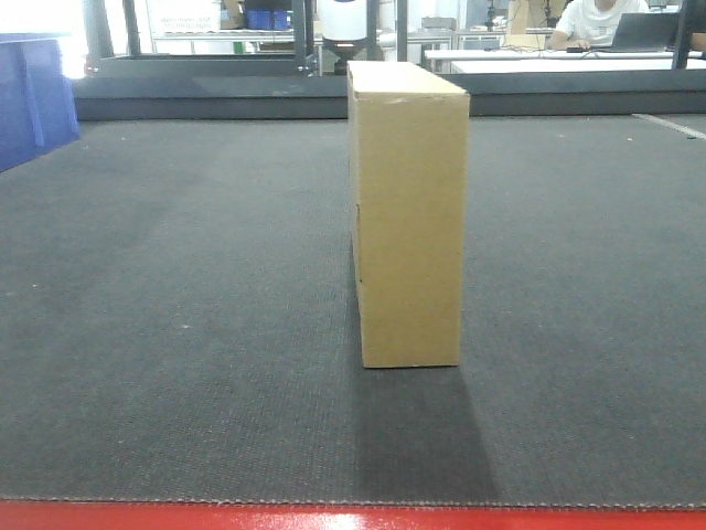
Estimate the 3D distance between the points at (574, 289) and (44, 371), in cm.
36.1
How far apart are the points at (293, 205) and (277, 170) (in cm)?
15.3
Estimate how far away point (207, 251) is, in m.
0.50
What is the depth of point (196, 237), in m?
0.53
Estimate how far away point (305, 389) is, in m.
0.30
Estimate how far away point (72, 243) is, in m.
0.52
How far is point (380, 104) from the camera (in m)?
0.26
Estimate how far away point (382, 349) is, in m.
0.30
